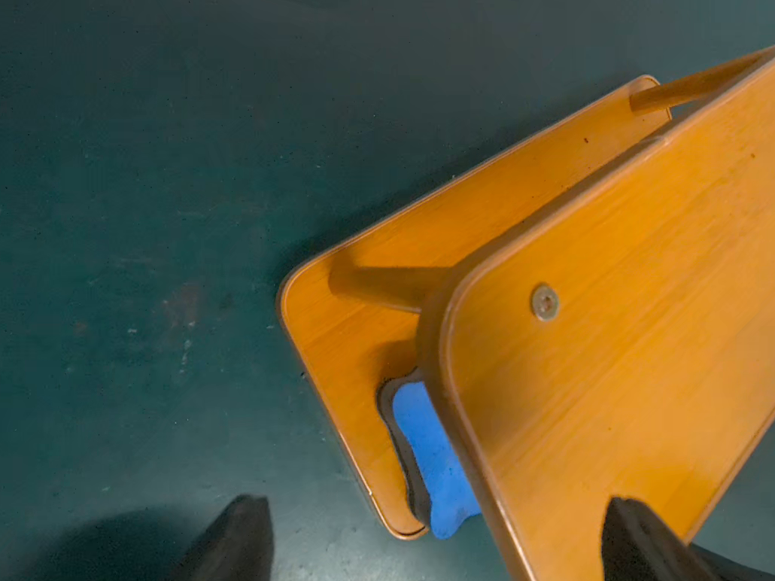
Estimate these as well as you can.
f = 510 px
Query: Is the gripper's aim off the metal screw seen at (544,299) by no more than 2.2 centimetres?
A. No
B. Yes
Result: A. No
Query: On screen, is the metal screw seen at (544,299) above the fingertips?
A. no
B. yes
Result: B. yes
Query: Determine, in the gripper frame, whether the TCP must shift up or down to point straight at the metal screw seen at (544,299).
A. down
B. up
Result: B. up
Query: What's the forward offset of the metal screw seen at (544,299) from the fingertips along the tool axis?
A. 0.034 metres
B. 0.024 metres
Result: A. 0.034 metres
